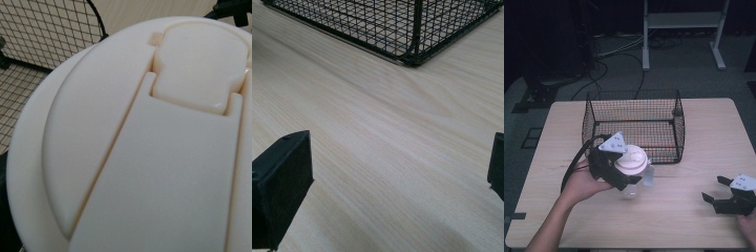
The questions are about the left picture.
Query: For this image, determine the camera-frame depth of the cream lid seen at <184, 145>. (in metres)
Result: 0.057 metres.
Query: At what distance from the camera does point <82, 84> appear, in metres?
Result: 0.070 metres.
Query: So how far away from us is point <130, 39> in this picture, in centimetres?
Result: 7.8 centimetres.
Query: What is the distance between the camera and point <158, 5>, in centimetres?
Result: 44.5 centimetres.
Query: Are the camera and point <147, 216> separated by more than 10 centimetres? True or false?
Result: False.
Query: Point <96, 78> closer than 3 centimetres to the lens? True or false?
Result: False.
